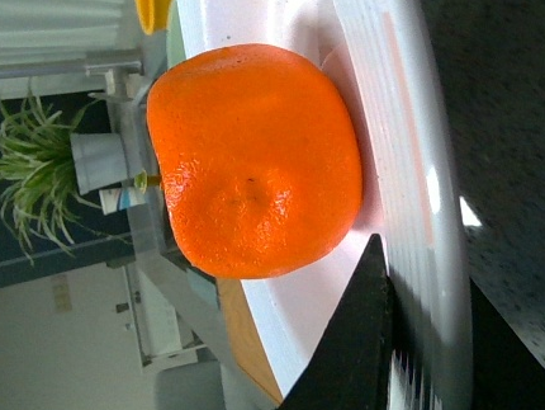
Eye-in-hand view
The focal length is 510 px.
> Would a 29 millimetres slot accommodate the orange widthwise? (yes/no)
no
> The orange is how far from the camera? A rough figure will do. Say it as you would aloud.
one hundred thirty-three millimetres
